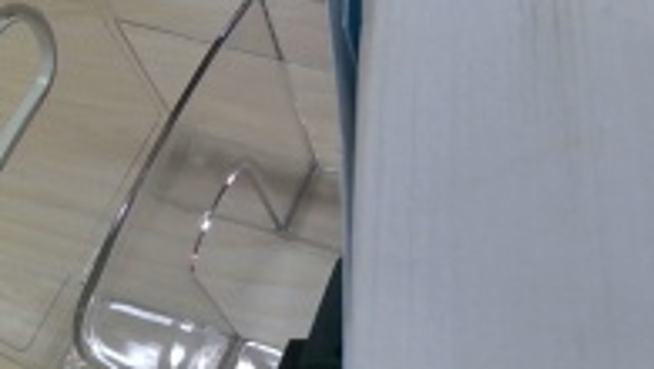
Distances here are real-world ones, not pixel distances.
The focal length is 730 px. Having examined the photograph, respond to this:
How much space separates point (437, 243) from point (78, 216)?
1.125 ft

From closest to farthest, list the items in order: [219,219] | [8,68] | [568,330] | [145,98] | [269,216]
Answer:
[568,330], [219,219], [269,216], [145,98], [8,68]

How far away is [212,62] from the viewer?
0.848 ft

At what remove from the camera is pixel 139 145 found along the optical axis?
0.41 meters

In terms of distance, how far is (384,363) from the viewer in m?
0.07

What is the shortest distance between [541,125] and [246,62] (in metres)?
0.21

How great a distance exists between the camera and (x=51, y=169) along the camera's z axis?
409mm

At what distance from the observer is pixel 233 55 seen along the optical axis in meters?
0.27

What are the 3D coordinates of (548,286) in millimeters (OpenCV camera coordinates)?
(22, 10, 71)

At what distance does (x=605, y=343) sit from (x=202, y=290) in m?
0.25

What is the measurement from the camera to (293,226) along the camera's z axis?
367 mm

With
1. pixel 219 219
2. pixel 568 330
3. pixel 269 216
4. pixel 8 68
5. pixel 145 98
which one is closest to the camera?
pixel 568 330

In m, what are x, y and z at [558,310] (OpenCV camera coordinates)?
(0.023, 0.013, 0.070)

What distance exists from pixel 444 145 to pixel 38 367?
0.31 metres

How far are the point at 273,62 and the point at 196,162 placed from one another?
2.26 inches

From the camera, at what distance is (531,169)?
7.7 cm

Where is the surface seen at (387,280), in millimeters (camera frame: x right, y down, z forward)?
(6, 10, 74)

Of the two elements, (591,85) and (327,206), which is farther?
(327,206)

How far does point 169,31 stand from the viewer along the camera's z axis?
1.070ft

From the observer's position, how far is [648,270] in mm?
70

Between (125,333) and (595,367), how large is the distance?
21.0cm

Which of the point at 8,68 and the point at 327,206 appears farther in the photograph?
the point at 8,68
